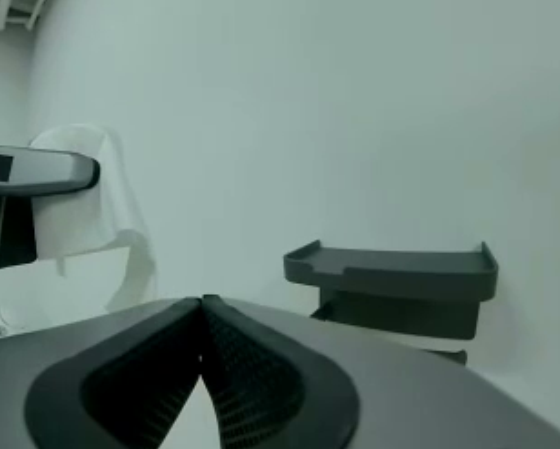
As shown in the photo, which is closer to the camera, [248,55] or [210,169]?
[248,55]

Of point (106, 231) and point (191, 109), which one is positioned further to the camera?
point (191, 109)

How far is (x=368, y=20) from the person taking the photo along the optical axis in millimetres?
259

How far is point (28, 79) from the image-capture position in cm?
127.1

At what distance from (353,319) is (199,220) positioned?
0.865 feet

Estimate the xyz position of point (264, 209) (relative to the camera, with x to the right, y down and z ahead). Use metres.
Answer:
(-0.020, -0.019, 0.368)

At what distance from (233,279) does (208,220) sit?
0.097m

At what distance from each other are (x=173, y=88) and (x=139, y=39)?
0.216m

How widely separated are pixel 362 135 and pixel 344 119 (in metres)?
0.028

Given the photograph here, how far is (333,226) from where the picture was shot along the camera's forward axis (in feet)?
1.063

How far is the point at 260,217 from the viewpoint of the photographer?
37.2 centimetres

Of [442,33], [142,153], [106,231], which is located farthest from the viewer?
[142,153]

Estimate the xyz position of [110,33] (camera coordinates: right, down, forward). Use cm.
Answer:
(-45.9, -52.8, 54.4)

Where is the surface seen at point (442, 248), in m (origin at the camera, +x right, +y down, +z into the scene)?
(0.159, 0.027, 0.270)

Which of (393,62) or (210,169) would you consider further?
(210,169)

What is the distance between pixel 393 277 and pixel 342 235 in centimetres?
11.5

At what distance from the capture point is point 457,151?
24.9 centimetres

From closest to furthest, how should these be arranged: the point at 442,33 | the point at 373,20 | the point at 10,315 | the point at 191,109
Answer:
the point at 442,33
the point at 373,20
the point at 191,109
the point at 10,315

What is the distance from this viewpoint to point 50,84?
2.940ft

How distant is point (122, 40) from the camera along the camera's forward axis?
1.669 ft

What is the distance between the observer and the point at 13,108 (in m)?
1.223

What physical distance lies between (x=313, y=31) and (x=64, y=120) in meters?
0.982

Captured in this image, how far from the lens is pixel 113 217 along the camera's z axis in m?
0.160
